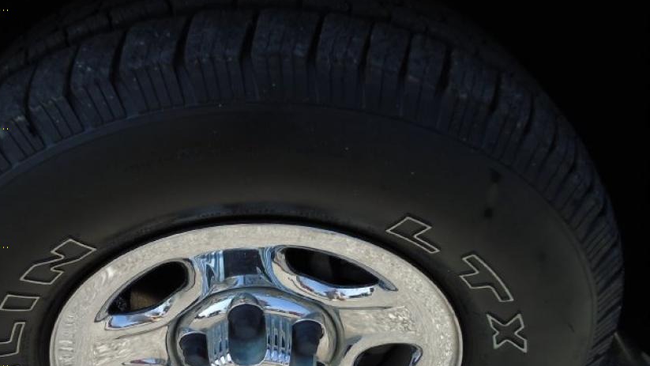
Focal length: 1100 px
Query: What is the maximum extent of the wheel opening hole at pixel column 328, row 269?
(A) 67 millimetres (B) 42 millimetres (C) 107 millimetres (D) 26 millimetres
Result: (C)
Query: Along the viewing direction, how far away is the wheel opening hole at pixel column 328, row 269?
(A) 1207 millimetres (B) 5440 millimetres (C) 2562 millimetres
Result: (A)
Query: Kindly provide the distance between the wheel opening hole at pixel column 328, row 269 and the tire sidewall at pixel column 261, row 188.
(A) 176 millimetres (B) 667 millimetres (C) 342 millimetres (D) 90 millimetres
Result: (A)
